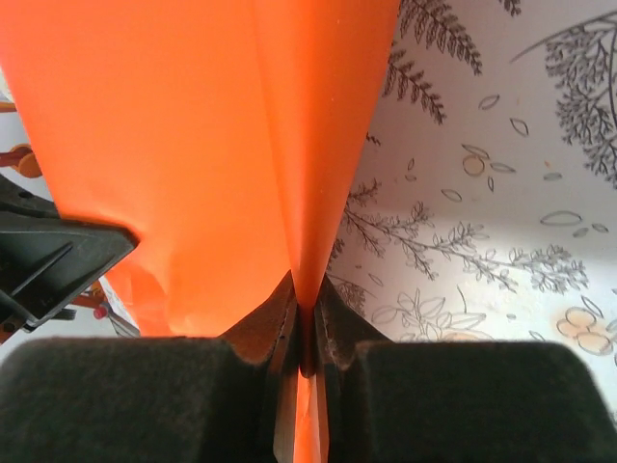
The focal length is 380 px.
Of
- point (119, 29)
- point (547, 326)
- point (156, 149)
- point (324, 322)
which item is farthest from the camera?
point (156, 149)

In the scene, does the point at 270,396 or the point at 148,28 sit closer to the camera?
the point at 270,396

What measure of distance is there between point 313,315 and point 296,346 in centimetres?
2.5

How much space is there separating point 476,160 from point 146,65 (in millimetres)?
141

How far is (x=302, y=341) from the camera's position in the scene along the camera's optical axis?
0.287 ft

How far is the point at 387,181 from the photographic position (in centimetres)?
16.0

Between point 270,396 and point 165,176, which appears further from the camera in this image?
point 165,176

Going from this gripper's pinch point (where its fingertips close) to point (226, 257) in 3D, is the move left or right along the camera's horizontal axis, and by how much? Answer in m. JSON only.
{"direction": "left", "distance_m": 0.041}

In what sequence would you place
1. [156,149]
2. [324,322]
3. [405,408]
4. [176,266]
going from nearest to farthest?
[405,408] → [324,322] → [156,149] → [176,266]

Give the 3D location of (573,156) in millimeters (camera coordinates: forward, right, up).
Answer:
(110, 77, 21)

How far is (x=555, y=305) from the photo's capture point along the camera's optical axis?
13.0 centimetres

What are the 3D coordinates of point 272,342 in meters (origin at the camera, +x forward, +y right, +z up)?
(0.078, -0.008, -0.023)

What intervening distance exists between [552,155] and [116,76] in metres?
0.177

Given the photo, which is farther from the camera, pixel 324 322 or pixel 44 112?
pixel 44 112

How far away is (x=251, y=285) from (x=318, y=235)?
88mm

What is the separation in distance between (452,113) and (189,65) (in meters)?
0.105

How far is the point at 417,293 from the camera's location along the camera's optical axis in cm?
17.2

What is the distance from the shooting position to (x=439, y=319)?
0.557ft

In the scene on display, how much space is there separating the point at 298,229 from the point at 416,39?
3.04 inches

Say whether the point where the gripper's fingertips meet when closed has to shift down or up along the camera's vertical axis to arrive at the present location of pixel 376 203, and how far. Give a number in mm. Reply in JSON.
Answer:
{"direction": "up", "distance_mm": 31}

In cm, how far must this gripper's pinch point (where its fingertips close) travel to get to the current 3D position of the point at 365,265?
4.9

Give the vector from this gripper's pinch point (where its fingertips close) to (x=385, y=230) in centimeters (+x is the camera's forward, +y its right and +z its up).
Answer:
(2.2, 3.6, 1.9)

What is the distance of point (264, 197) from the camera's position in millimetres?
164

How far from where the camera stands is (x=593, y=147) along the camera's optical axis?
4.17 inches

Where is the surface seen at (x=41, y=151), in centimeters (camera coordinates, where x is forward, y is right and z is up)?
(20.3, -14.5, 4.2)

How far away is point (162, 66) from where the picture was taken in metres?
0.161

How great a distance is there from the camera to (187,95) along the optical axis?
0.534 feet
